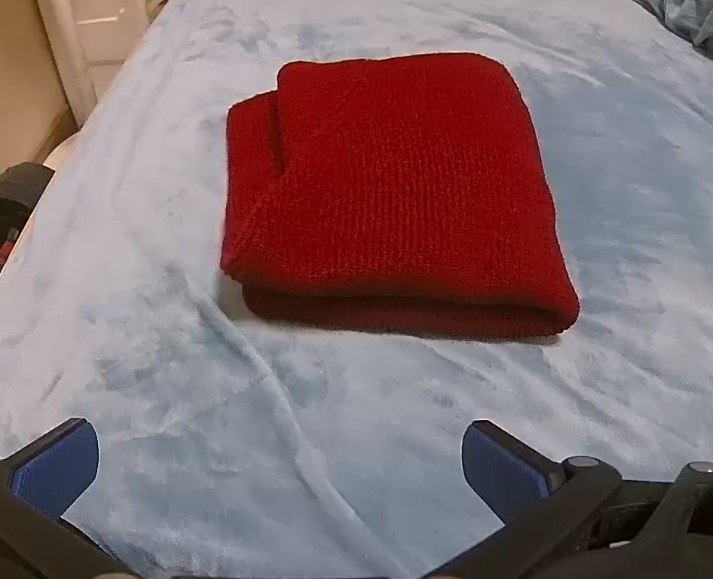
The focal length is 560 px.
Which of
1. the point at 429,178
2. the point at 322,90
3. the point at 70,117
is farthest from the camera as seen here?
the point at 70,117

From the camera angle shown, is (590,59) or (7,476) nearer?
(7,476)

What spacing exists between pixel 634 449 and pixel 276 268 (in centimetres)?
28.0

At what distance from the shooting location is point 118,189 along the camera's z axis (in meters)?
0.476

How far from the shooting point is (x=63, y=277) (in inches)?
16.06

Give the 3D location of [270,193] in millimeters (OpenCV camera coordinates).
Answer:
(-59, -66, 380)

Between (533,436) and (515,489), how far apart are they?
26.3 centimetres

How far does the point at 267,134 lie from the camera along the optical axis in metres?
0.483

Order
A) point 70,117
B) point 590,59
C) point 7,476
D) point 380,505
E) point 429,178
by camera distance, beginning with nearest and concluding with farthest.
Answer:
point 7,476 < point 380,505 < point 429,178 < point 590,59 < point 70,117

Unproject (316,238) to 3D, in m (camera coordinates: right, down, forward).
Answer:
(-0.026, -0.033, 0.365)

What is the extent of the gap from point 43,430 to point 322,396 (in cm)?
19.1

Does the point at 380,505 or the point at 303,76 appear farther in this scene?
the point at 303,76

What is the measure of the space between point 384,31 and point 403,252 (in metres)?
0.467

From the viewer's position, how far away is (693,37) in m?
0.817

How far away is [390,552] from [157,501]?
5.67 inches

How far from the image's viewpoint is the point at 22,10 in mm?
904

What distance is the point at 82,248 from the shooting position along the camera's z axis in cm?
42.8

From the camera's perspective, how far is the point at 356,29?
27.45 inches

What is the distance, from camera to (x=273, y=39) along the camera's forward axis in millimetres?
662

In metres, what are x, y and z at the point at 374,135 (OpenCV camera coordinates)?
(0.015, -0.117, 0.417)

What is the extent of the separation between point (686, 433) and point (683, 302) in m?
0.130

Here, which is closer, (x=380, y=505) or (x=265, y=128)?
(x=380, y=505)

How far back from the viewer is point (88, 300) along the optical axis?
39.6 centimetres
